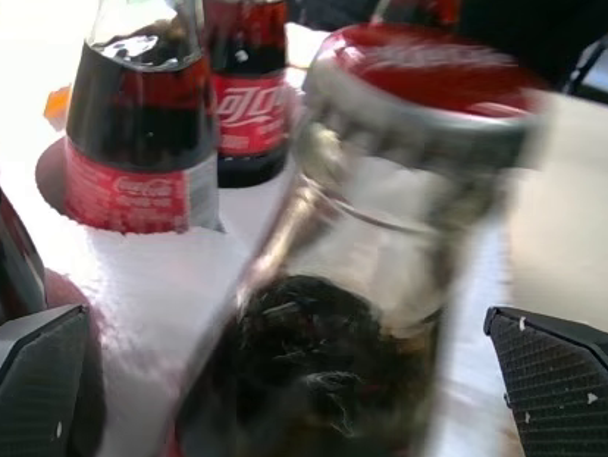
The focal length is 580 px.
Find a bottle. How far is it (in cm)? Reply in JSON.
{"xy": [140, 118], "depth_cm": 17.9}
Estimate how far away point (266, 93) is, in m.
0.250
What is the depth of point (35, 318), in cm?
9.5
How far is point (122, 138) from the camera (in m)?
0.181
